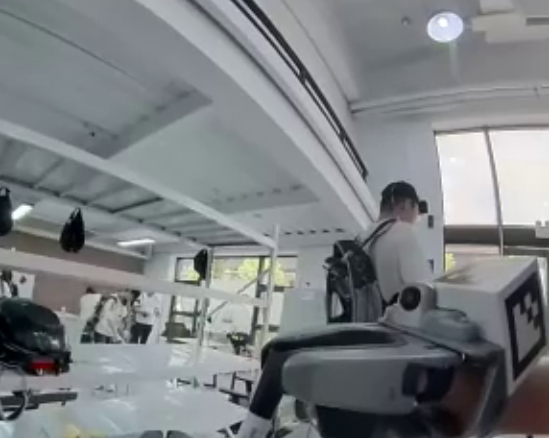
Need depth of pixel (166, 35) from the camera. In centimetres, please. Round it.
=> 134 centimetres, roughly.
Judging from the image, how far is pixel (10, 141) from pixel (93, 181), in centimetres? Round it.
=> Close to 42 centimetres.
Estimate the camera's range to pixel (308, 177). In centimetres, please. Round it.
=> It's roughly 283 centimetres from the lens.
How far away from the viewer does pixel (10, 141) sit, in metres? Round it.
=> 0.75 metres, roughly.
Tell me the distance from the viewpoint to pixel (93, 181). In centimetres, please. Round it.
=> That's 115 centimetres.
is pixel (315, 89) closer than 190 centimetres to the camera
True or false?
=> False.
